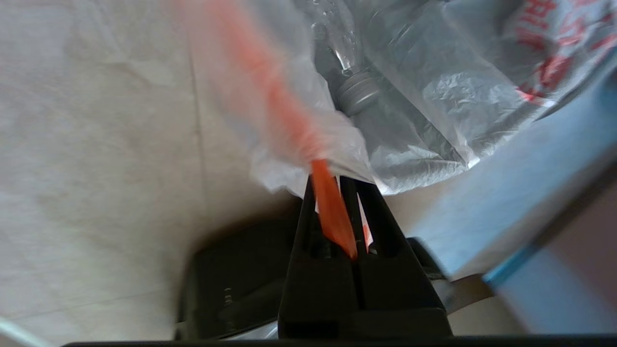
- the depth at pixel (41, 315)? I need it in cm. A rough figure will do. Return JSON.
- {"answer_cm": 65}
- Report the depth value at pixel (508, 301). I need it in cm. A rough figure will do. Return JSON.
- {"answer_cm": 123}
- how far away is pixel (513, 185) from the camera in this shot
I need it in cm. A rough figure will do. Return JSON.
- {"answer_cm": 94}
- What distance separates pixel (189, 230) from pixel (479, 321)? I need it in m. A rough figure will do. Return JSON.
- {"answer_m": 1.09}
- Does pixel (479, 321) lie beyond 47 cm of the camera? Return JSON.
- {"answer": true}
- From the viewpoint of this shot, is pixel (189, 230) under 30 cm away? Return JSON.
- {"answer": false}
